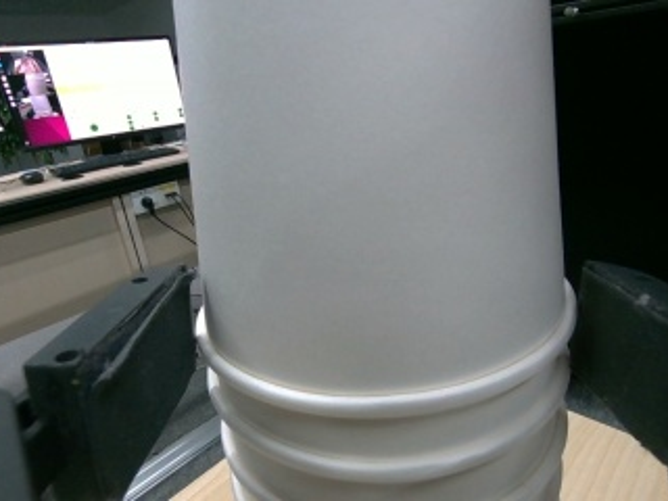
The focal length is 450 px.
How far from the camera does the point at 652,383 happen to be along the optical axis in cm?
7.4

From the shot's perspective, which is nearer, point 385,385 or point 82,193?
point 385,385

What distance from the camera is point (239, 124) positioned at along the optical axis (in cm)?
6.4

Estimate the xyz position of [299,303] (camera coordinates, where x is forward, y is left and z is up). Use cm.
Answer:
(6.6, 0.5, -0.8)

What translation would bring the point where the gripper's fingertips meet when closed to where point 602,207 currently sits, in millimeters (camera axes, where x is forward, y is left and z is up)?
(721, -493, 88)

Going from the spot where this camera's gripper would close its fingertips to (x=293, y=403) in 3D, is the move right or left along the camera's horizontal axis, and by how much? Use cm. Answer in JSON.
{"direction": "left", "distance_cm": 1.9}

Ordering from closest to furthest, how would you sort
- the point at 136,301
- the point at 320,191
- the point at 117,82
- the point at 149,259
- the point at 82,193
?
the point at 320,191
the point at 136,301
the point at 82,193
the point at 149,259
the point at 117,82

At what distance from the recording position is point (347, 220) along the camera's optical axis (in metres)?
0.061

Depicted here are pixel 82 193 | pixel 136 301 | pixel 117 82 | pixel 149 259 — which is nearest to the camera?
pixel 136 301

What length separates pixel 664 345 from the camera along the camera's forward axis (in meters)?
0.071

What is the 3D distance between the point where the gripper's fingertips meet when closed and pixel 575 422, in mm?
390

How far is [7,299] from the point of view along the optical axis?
1.201 m

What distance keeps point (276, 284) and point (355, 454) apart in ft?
0.094

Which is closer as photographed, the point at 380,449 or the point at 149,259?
the point at 380,449

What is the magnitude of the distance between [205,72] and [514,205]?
0.162ft

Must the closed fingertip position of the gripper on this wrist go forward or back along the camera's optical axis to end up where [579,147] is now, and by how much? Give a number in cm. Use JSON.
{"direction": "forward", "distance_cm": 73.7}

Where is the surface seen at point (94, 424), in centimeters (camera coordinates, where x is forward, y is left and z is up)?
(6.4, 3.3, -2.4)

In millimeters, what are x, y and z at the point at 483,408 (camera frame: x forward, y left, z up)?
(68, -23, -24)

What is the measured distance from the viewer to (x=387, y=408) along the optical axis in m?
0.065

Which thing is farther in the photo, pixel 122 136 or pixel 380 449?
pixel 122 136

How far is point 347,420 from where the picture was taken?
0.067 metres

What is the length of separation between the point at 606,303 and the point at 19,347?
4.812 ft

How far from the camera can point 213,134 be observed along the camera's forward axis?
0.224 feet

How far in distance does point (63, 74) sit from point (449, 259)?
1.906m

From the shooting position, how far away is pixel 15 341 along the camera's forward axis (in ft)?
4.017
